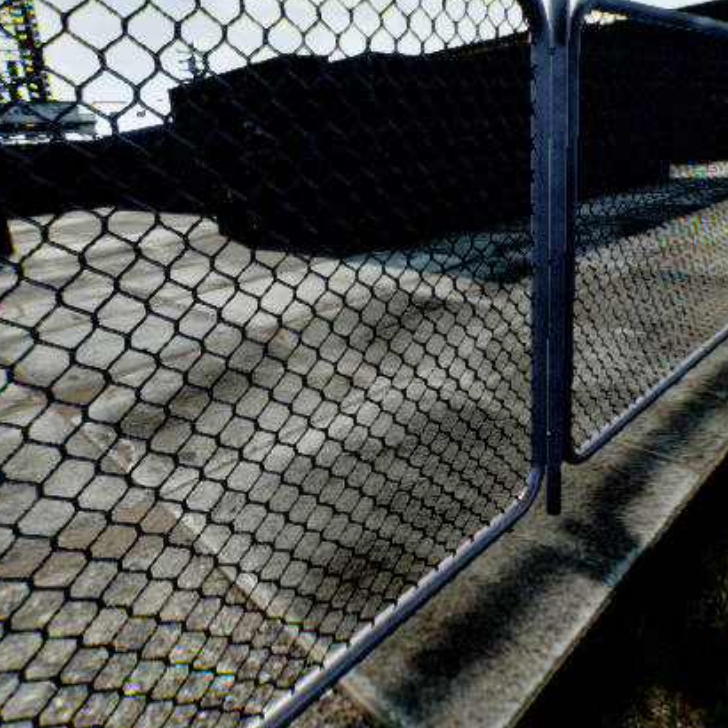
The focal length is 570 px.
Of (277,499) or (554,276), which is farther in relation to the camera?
(277,499)

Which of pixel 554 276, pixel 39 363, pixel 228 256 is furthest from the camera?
pixel 228 256

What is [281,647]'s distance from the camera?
2.13m

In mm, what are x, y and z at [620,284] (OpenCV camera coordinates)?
(2766, -884, 6177)

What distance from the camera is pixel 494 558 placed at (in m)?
2.47

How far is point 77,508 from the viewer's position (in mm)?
1164

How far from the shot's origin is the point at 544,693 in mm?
1951

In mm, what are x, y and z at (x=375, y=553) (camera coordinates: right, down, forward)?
(45, 795, 2549)

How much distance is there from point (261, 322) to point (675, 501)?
416cm

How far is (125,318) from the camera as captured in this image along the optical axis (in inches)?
253

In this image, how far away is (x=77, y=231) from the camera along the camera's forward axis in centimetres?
1566

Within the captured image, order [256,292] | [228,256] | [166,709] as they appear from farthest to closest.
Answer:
1. [228,256]
2. [256,292]
3. [166,709]

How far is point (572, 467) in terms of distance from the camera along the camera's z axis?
3040 millimetres

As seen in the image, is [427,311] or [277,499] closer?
[277,499]

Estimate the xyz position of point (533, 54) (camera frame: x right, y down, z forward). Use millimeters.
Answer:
(599, -1101, 1920)

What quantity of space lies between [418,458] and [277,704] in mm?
1659

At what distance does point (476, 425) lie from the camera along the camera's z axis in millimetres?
3528

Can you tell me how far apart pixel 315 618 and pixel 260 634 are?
0.68ft

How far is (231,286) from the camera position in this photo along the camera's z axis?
7.55 meters

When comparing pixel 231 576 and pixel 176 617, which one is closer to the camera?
pixel 176 617

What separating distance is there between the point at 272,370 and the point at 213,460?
1.36 m

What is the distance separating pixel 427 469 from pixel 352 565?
2.59 feet

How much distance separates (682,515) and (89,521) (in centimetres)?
282
